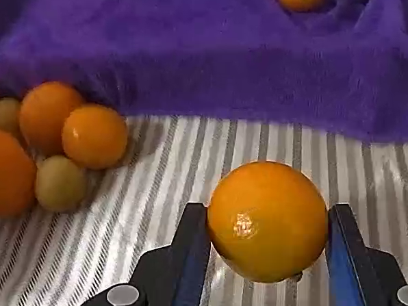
Q: How wide is the smaller orange @ x=268, y=221 where the fingers would close on it, in m? Roughly is fine.
A: 0.03 m
Q: How much distance separates the camera from the smaller orange @ x=268, y=221, in m? Roughly is fine.
A: 0.10 m
